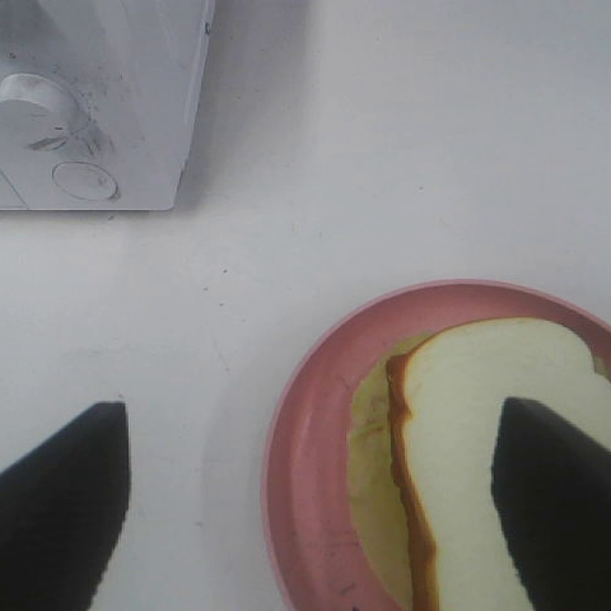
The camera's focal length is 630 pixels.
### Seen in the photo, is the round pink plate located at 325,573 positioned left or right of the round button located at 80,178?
Right

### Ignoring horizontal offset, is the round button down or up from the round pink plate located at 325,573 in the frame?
Up

